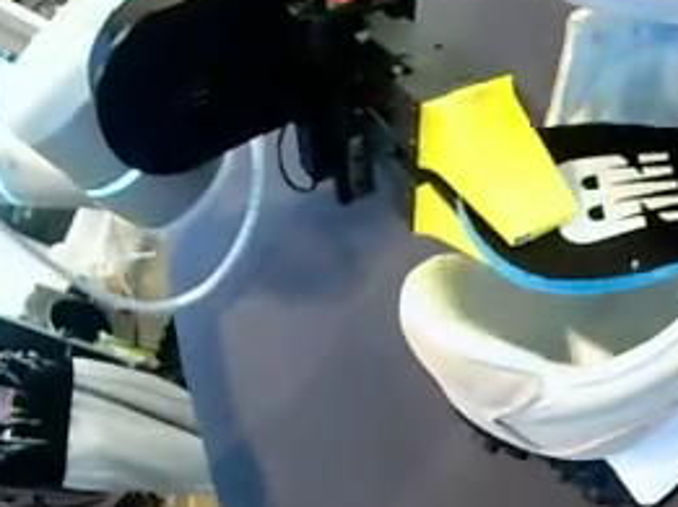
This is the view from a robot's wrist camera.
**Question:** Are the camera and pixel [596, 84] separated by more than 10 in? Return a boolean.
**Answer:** false

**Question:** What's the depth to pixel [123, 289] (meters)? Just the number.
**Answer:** 4.130

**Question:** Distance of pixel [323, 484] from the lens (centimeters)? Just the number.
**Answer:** 32.7

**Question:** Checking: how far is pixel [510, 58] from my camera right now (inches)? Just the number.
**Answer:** 14.3

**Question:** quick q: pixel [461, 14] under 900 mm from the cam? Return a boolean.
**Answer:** true

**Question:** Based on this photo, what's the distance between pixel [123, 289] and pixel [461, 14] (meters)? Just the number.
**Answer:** 4.132

